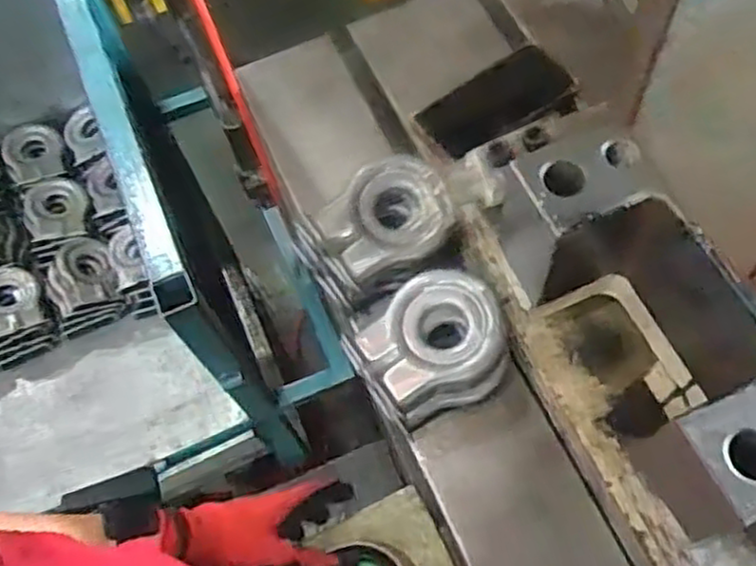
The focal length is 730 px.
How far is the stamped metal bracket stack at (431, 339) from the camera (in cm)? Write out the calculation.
Endpoints: (366, 370), (502, 312)
True size ≈ 12.6 cm
Apparent size = √((502 - 366)² + (370 - 312)²) = 148 px
Distance from the camera = focal length · true size / apparent size = 730 · 12.6 / 148 = 62.1 cm
